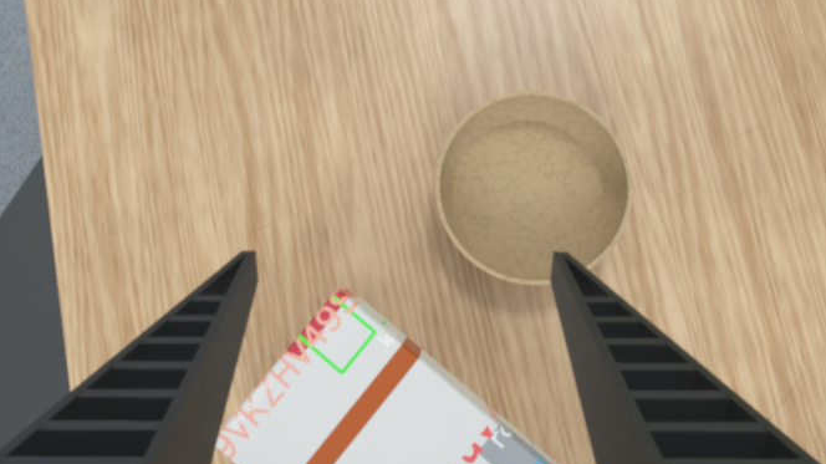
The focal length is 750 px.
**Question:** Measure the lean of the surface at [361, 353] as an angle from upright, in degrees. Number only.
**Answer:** 90

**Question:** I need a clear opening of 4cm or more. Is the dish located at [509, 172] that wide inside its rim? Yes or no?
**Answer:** Yes

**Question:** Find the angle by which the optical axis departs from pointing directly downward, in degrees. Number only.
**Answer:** 5

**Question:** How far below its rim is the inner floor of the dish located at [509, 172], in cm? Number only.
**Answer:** 2

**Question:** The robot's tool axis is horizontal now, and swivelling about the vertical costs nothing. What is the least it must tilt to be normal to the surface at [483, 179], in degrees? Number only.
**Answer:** 90

